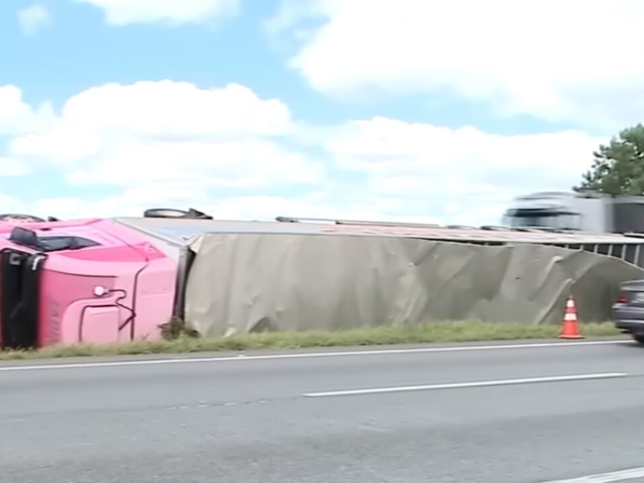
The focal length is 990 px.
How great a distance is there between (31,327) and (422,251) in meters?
7.27

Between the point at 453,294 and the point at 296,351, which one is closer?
the point at 296,351

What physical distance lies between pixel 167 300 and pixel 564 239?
32.2 ft

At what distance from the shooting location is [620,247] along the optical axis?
22.6m

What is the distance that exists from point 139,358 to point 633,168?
2348 inches

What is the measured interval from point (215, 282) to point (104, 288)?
1.85 meters

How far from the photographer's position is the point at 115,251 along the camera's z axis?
1668 cm

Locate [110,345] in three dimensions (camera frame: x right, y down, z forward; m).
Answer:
(-3.30, 1.62, 15.44)

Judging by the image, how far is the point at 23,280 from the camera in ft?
52.1

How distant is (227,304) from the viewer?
1678cm

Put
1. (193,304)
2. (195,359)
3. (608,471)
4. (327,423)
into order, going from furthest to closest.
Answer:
(193,304) → (195,359) → (327,423) → (608,471)

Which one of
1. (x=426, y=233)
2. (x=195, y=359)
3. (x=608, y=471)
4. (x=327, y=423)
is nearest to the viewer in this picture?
(x=608, y=471)

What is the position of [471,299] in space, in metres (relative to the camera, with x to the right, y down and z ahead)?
(2.95, 1.14, 19.36)

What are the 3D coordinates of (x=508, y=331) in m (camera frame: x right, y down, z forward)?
(3.47, 1.66, 18.26)

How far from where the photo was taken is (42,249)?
16.4m

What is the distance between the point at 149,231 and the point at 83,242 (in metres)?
1.35

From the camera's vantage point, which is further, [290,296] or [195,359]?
[290,296]

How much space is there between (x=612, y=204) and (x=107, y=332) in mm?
17071

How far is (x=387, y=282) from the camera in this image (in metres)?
18.4

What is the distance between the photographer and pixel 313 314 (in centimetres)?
1760

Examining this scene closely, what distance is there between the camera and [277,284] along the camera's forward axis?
17.3m

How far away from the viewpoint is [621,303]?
16.3 meters

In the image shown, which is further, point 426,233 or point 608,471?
point 426,233
